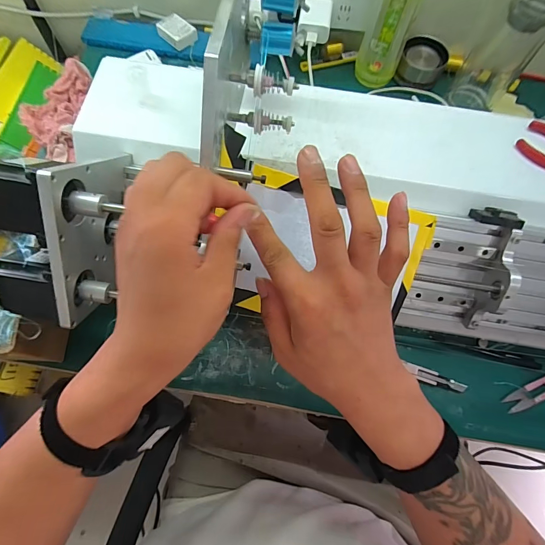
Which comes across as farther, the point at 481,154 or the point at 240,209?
the point at 481,154

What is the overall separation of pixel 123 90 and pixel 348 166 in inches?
11.24

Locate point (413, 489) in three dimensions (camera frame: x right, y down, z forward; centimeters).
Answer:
(11.6, 18.0, 28.4)

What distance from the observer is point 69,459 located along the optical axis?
0.24 meters

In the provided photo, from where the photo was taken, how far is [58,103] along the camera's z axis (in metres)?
0.53

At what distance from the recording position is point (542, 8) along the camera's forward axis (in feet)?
1.41

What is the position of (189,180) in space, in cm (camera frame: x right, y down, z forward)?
(-5.3, -5.7, 22.5)

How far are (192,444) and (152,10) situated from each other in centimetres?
73.0

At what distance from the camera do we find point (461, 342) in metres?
0.44

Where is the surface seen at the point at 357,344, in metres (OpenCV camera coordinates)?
(0.064, 0.055, 0.264)

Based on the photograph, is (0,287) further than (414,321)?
No

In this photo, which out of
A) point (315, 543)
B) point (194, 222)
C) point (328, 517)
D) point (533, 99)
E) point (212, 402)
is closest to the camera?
point (194, 222)

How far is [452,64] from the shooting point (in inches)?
22.62

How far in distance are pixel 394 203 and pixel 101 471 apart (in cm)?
30.5

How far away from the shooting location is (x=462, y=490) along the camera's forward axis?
0.28m

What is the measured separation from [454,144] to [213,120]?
28.2 cm

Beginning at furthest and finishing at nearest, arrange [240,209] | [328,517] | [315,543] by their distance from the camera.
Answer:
[328,517]
[315,543]
[240,209]

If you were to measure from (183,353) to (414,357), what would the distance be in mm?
316

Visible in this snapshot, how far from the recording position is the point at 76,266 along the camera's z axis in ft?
1.01

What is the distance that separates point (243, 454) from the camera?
48.4 cm

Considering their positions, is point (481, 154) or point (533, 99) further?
point (533, 99)

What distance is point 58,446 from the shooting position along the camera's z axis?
243 millimetres

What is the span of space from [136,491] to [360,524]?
29.3 cm
